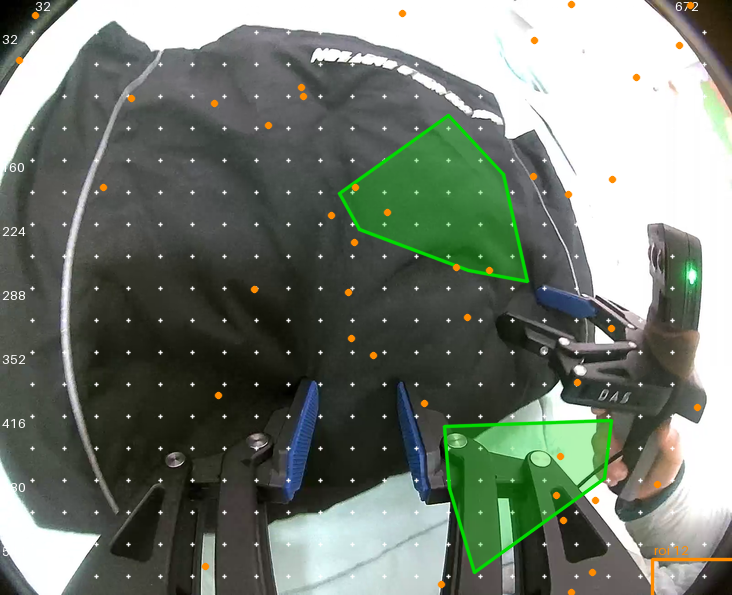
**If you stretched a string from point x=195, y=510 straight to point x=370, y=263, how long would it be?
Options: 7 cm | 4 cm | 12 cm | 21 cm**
12 cm

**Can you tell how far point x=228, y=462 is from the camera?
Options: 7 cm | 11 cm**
7 cm

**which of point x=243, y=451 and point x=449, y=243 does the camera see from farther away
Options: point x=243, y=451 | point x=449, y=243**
point x=449, y=243

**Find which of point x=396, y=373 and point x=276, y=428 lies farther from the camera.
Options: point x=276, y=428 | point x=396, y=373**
point x=396, y=373

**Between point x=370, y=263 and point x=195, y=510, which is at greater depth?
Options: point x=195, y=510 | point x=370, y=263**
point x=370, y=263

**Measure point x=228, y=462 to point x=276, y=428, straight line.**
2 cm

